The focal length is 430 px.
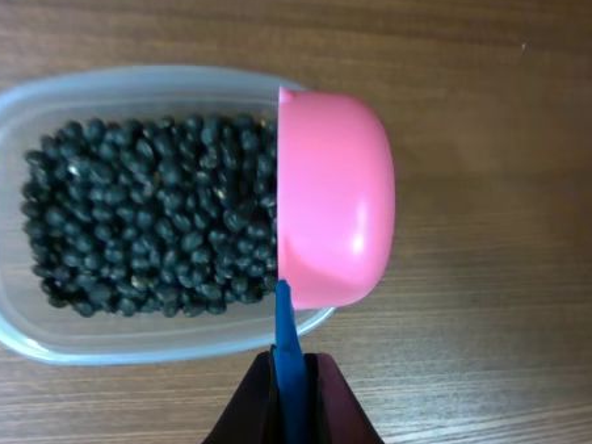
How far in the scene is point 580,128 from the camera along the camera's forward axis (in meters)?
0.291

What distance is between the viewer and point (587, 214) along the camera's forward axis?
297 mm

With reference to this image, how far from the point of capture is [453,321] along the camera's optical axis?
0.286m

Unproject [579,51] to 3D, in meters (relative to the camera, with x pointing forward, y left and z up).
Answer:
(0.286, -0.193, 0.116)

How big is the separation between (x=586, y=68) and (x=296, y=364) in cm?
31.7

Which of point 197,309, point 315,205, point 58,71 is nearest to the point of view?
point 315,205

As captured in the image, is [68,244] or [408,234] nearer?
[68,244]

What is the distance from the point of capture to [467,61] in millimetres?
271

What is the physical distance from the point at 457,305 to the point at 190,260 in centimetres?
18.4

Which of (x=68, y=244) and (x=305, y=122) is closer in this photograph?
(x=305, y=122)

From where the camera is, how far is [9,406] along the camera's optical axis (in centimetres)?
24.0

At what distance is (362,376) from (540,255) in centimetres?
14.8

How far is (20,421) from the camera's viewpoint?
0.792ft

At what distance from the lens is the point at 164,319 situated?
0.212 meters

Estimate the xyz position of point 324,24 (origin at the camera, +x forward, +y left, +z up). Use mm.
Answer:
(253, -17, 118)

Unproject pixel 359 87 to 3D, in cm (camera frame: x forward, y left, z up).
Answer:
(26.0, -3.9, 8.3)

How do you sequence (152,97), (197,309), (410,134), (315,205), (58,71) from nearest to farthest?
(315,205), (152,97), (197,309), (58,71), (410,134)

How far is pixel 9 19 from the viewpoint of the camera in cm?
22.2

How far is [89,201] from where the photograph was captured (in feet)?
0.632

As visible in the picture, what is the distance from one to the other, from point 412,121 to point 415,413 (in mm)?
193

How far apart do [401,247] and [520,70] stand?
143mm

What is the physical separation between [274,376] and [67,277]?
154mm

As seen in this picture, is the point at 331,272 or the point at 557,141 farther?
the point at 557,141
